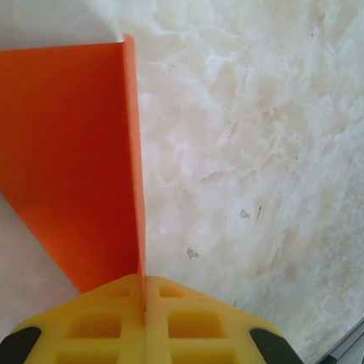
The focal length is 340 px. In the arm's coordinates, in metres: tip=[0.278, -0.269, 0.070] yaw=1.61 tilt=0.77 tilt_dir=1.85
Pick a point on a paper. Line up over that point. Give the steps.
Paper: at (55, 141)
Going straight down, the gripper lands at: (56, 231)
Gap right in the picture ~ 0.001 m
Gap up in the picture ~ 0.035 m
Picture right, in the arm's axes = (cos(yaw), sin(yaw)) = (cos(1.61), sin(1.61)) = (-0.039, 0.999)
Picture up, in the arm's axes = (-sin(yaw), cos(yaw)) = (-0.999, -0.039)
Move = gap right * picture right + gap up * picture up = 0.001 * (-0.039, 0.999) + 0.035 * (-0.999, -0.039) = (-0.035, 0.000) m
Target = tip + move = (0.278, -0.269) + (-0.035, 0.000) = (0.243, -0.269) m
Length of the move = sqrt((-0.035)**2 + 0.000**2) = 0.035 m
Lined up before moving (within 0.02 m)? 0.035 >= 0.02, so no
